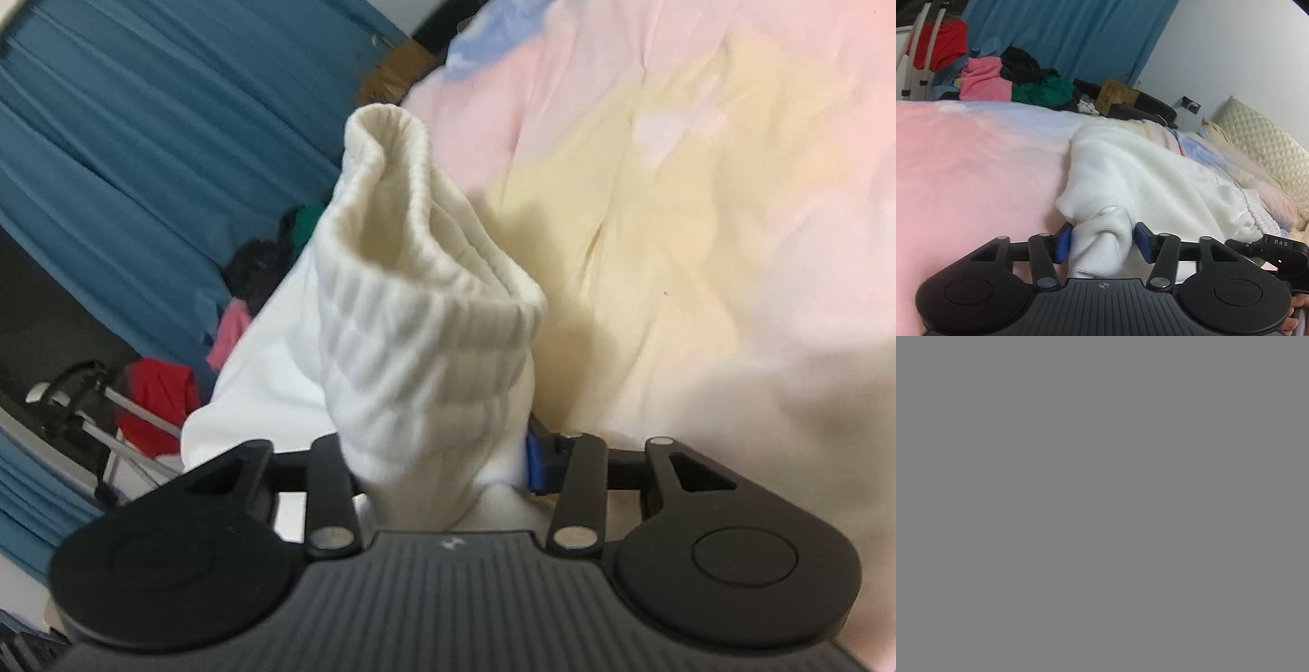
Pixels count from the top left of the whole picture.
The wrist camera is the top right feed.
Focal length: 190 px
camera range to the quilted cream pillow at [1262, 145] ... 94.4 cm
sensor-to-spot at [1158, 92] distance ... 155.6 cm
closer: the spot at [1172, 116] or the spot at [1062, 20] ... The spot at [1062, 20]
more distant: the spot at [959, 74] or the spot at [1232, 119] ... The spot at [1232, 119]
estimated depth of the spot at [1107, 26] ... 119.6 cm
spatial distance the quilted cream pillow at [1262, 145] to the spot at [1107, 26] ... 145.1 cm
